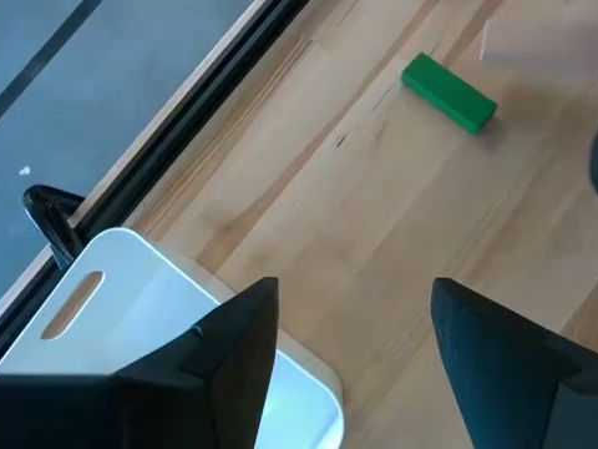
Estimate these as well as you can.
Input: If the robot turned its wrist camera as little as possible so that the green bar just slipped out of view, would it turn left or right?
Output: Left
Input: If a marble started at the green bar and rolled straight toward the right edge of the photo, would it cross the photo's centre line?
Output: No
